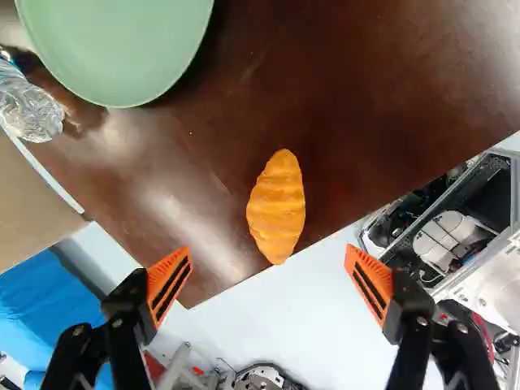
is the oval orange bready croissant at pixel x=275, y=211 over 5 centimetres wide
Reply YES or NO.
YES

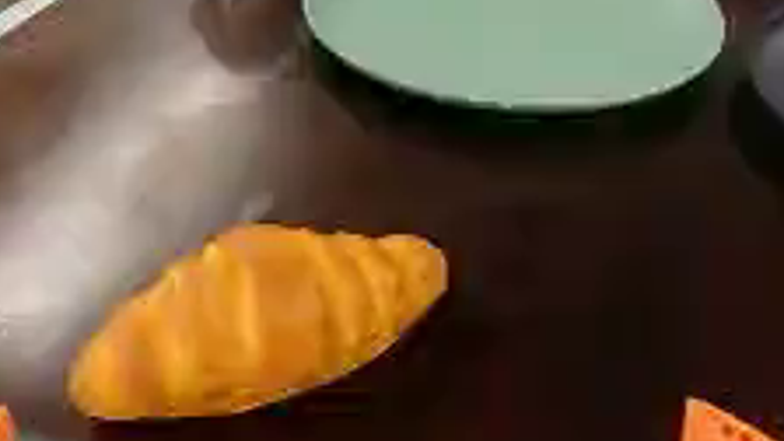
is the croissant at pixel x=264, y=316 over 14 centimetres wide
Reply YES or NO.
NO

